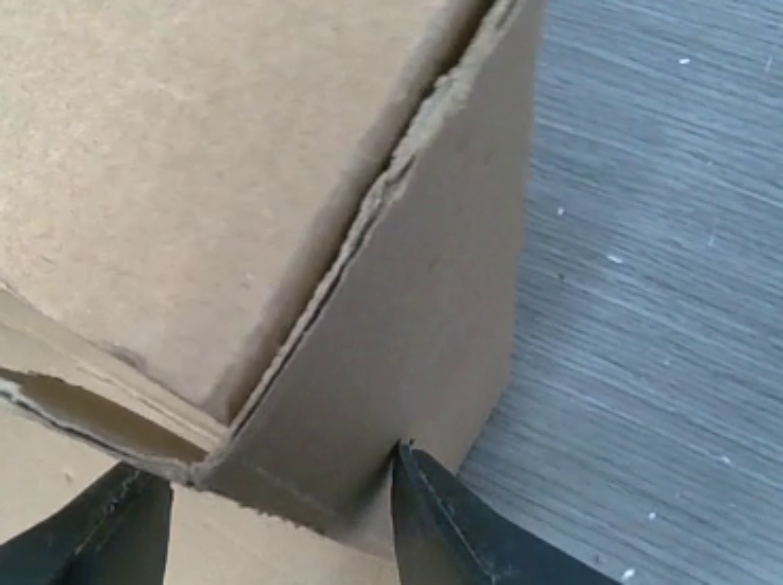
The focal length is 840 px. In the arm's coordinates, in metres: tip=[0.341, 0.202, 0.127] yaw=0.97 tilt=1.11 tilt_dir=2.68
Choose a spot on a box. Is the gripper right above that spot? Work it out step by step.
Box: pixel (181, 107)
Going straight down, the gripper lands at: (273, 461)
Gap right in the picture ~ 0.011 m (measured in the arm's xy plane; from this camera angle, the point appears left of the landing spot)
Gap up in the picture ~ 0.030 m
Picture right, in the arm's axes = (cos(yaw), sin(yaw)) = (cos(0.97), sin(0.97)) = (0.565, 0.825)
Picture up, in the arm's axes = (-sin(yaw), cos(yaw)) = (-0.825, 0.565)
Move = gap right * picture right + gap up * picture up = 0.011 * (0.565, 0.825) + 0.030 * (-0.825, 0.565) = (-0.019, 0.026) m
Goal = tip + move = (0.341, 0.202) + (-0.019, 0.026) = (0.322, 0.228) m
Distance to move = sqrt((-0.019)**2 + 0.026**2) = 0.032 m
Lined up (within 0.02 m)? 0.032 >= 0.02, so no
